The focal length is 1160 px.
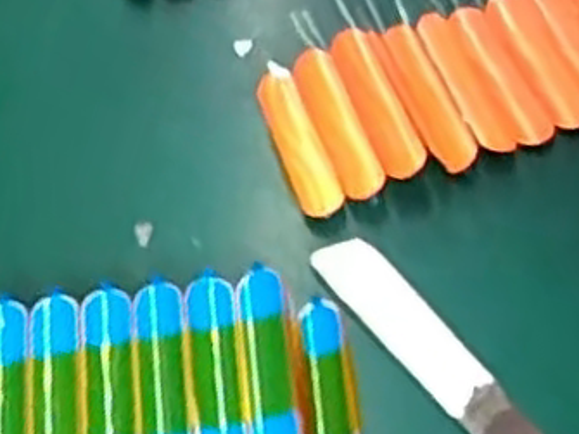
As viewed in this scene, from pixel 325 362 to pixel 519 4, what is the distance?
0.16 m

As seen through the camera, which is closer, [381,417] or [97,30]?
[381,417]

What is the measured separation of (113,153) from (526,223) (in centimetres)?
14.9

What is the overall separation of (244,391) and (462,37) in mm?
166

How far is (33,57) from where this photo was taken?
17.54 inches

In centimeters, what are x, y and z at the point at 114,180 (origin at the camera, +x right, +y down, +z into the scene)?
(-6.2, -1.3, 41.3)

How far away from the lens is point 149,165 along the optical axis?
415 mm

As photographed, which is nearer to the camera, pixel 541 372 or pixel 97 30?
pixel 541 372

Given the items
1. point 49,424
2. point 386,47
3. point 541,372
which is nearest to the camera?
point 49,424

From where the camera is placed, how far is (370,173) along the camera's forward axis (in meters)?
0.39

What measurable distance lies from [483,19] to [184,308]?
16.6 cm

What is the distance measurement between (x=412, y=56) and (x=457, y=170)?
4.8cm

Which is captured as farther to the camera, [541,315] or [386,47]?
[386,47]

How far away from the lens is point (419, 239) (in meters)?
0.39

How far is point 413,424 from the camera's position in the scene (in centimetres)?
36.1

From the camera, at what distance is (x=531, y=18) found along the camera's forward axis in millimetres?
428

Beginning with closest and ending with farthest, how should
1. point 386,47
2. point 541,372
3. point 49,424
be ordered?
point 49,424
point 541,372
point 386,47

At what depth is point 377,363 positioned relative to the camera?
36.8 cm

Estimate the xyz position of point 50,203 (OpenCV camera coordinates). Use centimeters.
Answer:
(-8.4, -0.5, 41.1)

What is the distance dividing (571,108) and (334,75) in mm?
85

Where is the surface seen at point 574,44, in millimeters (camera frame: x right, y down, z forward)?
(104, -63, 422)

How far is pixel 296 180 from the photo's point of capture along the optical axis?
0.40 metres

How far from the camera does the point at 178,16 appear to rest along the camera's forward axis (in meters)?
0.45
